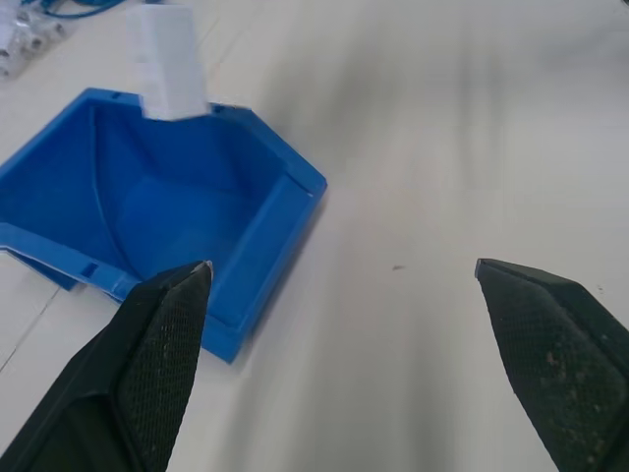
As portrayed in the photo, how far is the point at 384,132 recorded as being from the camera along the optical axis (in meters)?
0.288

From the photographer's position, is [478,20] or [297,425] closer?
[297,425]

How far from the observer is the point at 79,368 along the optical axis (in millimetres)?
60

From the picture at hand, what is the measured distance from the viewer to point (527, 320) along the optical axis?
0.258 ft

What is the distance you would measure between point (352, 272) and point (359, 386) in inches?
2.45

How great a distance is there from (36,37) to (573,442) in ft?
2.206

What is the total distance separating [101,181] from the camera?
275 mm

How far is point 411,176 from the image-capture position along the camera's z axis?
0.845 feet

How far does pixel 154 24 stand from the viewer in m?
0.162

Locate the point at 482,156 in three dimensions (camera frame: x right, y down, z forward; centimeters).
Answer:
(11.2, -5.4, 25.9)

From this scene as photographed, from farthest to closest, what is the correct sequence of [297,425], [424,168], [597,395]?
1. [424,168]
2. [297,425]
3. [597,395]

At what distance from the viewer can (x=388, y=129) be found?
0.950 feet

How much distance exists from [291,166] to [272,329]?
0.303 ft

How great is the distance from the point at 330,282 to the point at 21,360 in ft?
0.688

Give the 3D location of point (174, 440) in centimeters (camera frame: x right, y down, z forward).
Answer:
(-2.7, 4.0, 7.5)

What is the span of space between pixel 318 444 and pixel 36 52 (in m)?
0.601

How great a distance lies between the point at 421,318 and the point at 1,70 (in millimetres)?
591

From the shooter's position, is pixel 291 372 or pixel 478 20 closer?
pixel 291 372

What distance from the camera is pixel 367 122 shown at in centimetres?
29.8

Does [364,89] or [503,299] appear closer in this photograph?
[503,299]

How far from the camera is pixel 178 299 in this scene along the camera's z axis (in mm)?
76

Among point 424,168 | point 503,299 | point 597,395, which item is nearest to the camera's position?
point 597,395

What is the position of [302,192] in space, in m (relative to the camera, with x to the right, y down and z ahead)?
(-0.007, -0.026, 0.225)
